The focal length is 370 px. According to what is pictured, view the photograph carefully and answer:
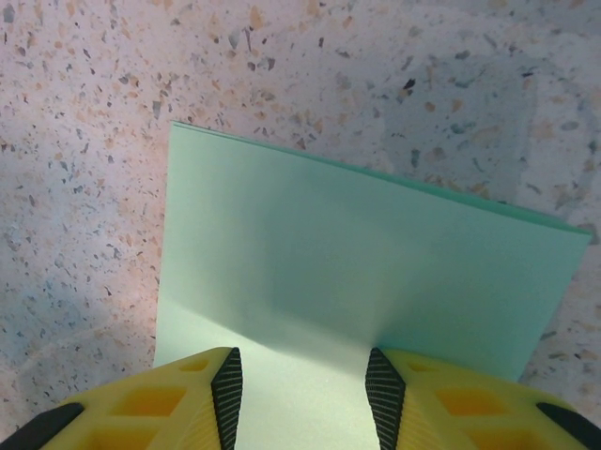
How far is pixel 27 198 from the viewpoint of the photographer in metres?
0.120

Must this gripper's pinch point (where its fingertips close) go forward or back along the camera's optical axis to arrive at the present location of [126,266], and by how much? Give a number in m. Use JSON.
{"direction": "forward", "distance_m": 0.020}

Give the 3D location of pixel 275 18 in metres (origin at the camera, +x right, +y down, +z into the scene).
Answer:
(-0.006, -0.045, 0.079)

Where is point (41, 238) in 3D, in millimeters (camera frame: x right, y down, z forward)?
(-88, 3, 123)

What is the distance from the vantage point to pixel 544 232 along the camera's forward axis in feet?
0.233

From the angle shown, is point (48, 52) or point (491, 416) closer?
point (491, 416)

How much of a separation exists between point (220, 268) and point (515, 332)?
0.073 metres

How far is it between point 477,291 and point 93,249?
0.111 m

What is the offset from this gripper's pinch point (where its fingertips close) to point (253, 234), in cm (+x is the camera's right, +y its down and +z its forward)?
(-1.4, -3.3, 0.2)

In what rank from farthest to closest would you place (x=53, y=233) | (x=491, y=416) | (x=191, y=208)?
(x=53, y=233) → (x=191, y=208) → (x=491, y=416)

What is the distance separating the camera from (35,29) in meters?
0.101

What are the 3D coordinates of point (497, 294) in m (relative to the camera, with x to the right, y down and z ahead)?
(0.041, 0.014, 0.077)

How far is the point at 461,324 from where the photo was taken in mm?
81

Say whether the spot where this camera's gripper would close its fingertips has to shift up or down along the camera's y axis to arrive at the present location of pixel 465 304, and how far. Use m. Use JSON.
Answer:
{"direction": "up", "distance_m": 0.018}

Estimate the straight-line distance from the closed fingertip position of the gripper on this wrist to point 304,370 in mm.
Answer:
9

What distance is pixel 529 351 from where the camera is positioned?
0.078m

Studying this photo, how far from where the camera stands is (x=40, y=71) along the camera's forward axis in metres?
0.104

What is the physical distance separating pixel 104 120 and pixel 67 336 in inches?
3.22

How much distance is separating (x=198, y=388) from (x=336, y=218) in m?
0.046

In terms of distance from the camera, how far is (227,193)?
9.4 centimetres

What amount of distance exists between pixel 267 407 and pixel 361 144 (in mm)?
81

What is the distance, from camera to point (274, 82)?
0.082 meters

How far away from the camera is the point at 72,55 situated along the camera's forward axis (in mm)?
99

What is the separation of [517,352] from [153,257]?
0.318 feet

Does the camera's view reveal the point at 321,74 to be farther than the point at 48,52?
No

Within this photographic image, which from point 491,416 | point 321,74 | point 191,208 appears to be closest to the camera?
point 491,416
